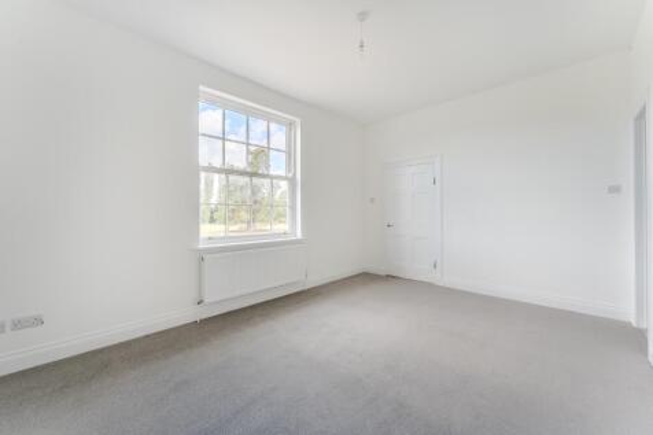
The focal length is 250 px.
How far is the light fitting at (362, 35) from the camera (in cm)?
213.5
